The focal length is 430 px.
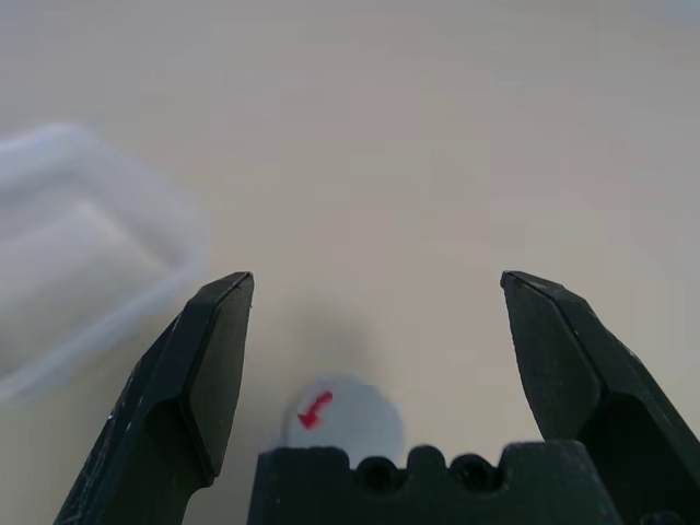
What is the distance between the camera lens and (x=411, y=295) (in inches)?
9.65

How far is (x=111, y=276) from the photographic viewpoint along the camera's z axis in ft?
0.73

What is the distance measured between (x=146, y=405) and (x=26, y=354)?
0.521ft

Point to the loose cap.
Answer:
(341, 411)

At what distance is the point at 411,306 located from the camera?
240 mm

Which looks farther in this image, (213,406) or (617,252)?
(617,252)

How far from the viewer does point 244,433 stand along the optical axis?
0.18 m

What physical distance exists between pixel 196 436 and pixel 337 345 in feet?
0.46

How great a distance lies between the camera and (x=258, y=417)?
189 millimetres

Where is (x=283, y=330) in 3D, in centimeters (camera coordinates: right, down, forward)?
(-3.0, 3.5, 21.9)

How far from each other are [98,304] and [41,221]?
6.5 centimetres

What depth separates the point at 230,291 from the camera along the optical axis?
4.22 inches

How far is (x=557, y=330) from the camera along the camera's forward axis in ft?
0.31

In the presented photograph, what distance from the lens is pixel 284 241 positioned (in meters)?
0.26

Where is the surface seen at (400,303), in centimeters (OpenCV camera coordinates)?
(3.3, 2.3, 24.1)

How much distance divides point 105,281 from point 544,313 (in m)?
0.21

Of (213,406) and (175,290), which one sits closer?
(213,406)

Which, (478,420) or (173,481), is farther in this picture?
(478,420)
